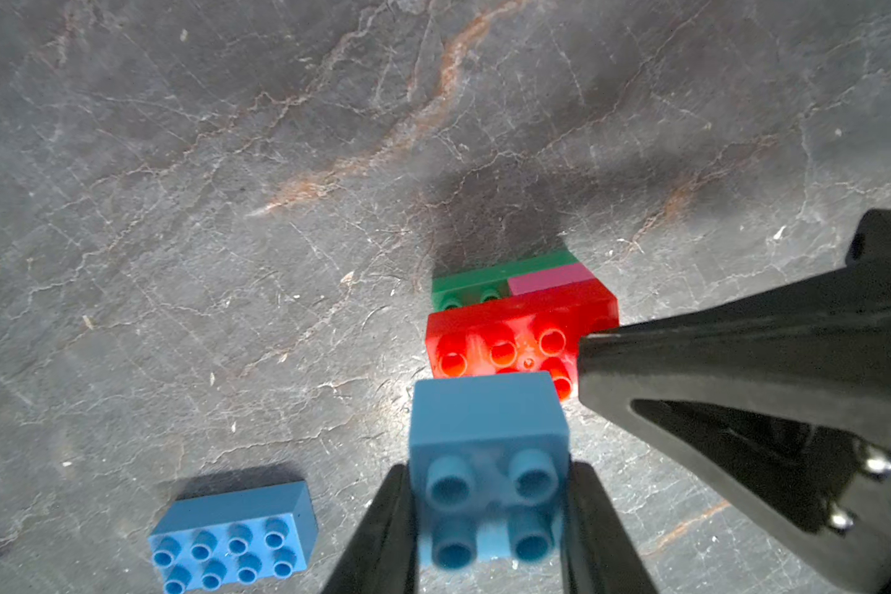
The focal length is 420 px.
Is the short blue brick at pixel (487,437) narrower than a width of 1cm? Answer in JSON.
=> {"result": false}
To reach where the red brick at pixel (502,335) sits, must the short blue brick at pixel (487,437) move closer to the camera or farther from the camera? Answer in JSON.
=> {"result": "farther"}
